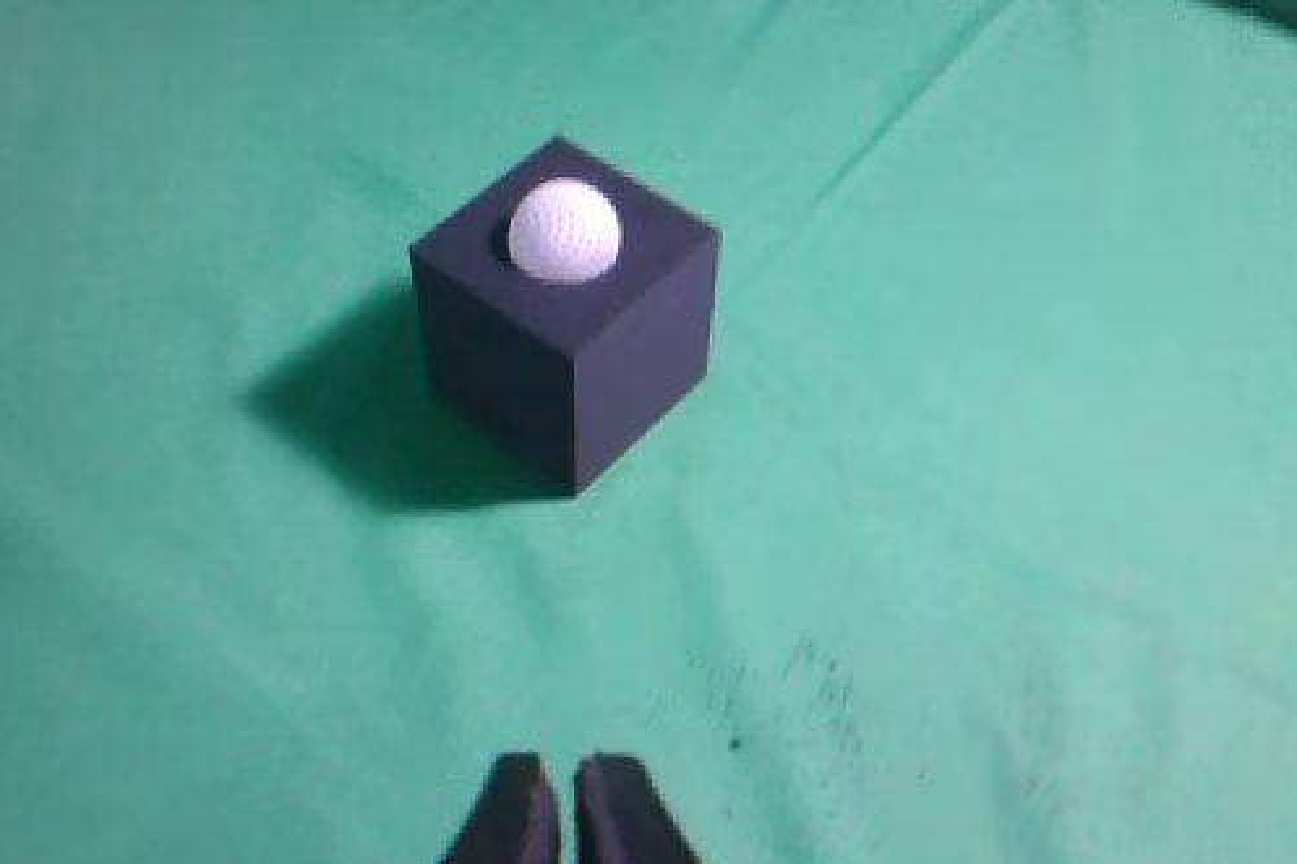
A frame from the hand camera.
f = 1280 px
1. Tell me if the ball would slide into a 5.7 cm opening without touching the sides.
yes
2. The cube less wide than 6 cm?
no
